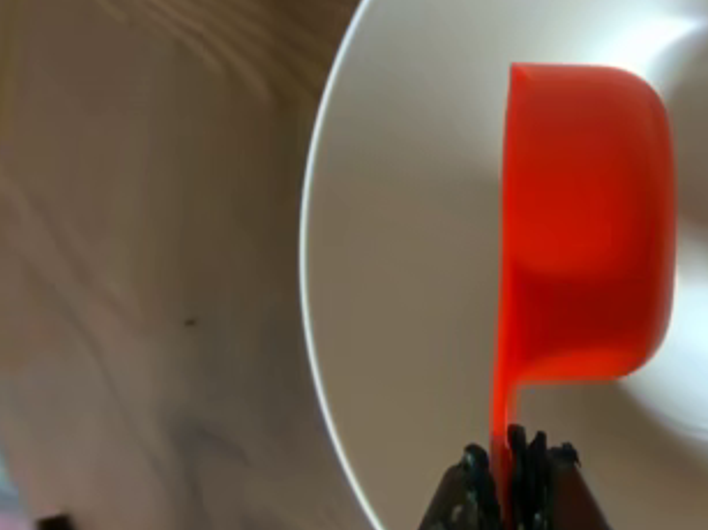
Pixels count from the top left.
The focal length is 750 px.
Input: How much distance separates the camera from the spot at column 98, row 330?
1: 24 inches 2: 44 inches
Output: 1
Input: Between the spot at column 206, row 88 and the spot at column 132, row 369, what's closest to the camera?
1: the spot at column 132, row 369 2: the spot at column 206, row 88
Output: 2
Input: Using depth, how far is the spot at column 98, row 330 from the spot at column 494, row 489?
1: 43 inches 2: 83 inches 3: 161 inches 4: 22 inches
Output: 4
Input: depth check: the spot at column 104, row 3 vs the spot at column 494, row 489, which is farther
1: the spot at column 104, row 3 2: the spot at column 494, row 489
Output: 1
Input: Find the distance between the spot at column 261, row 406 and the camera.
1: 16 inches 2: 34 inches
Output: 1
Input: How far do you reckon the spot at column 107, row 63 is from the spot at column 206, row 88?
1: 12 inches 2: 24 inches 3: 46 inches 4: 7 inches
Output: 4
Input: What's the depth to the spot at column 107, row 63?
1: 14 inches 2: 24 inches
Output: 2
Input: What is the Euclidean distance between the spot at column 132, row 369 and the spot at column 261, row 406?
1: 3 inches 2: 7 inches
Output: 2
